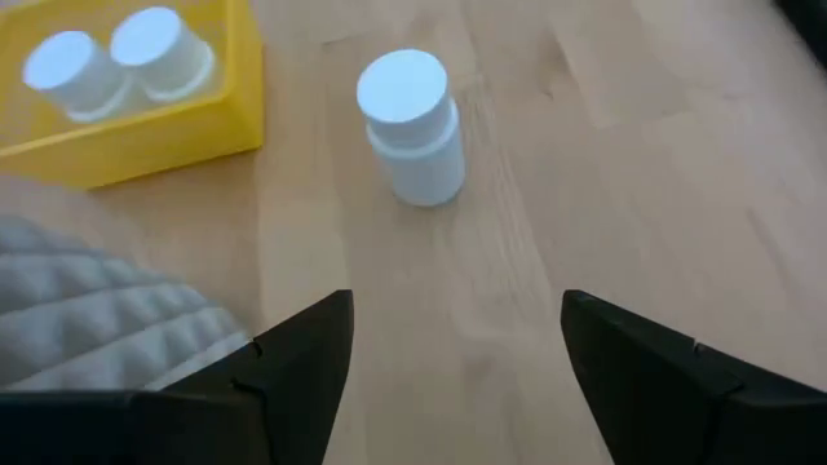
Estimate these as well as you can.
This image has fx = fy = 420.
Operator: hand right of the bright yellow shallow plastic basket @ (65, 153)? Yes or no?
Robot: Yes.
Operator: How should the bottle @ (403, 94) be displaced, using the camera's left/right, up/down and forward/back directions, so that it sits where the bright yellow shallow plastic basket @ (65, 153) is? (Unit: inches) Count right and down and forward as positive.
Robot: [-7.0, 0.5, 2.1]
